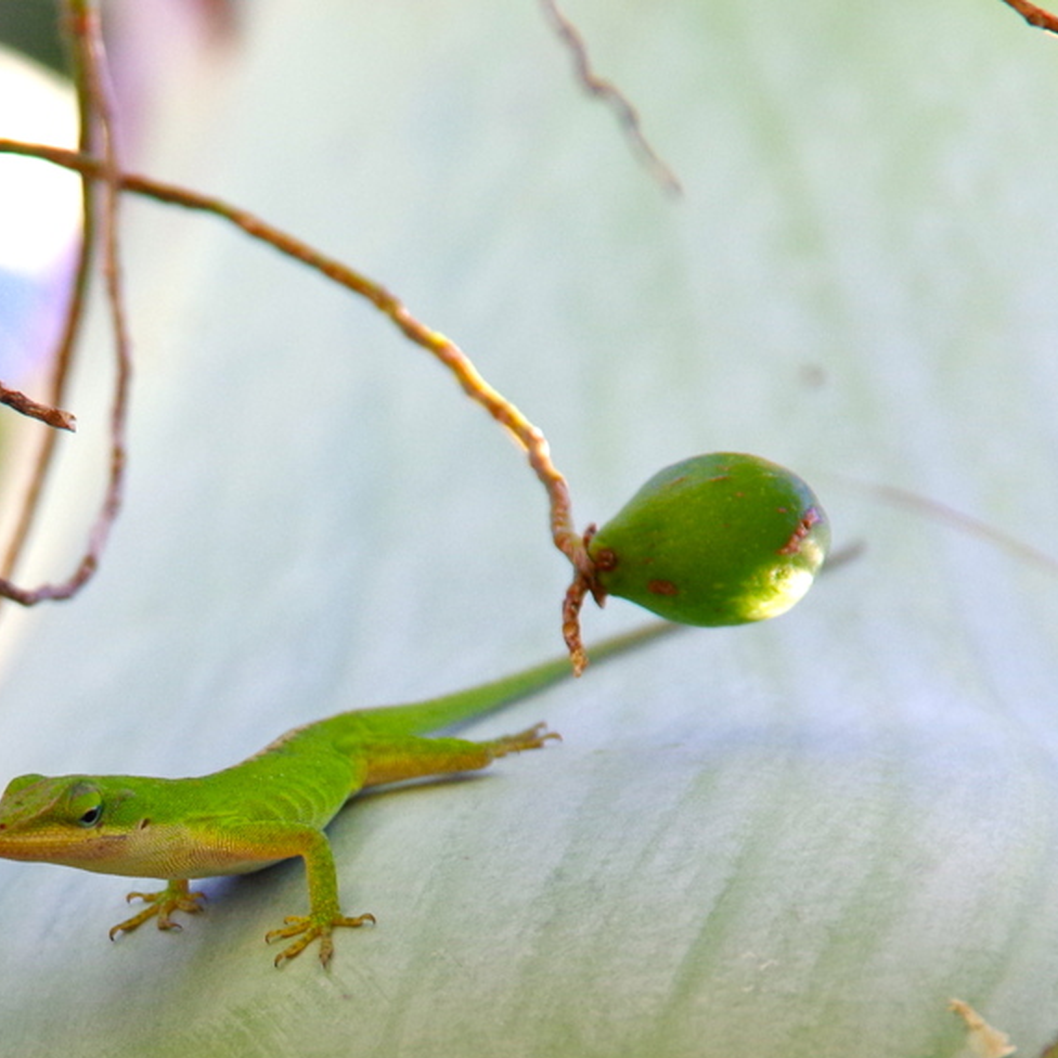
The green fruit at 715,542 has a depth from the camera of 0.233m.
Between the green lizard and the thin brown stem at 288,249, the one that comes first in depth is the thin brown stem.
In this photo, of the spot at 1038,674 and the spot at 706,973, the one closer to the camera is the spot at 706,973.
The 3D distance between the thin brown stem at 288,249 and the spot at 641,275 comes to 0.121m.
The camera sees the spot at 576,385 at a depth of 0.329m.
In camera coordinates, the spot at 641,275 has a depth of 0.343m.
